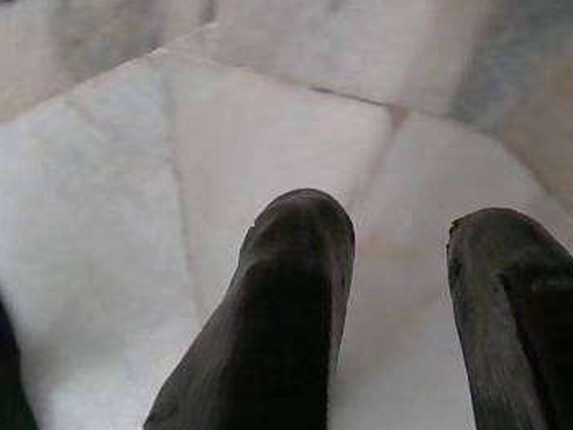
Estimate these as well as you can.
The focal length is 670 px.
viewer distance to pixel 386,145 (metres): 0.627
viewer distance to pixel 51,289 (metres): 0.662
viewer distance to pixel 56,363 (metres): 0.663
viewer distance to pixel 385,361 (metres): 0.630
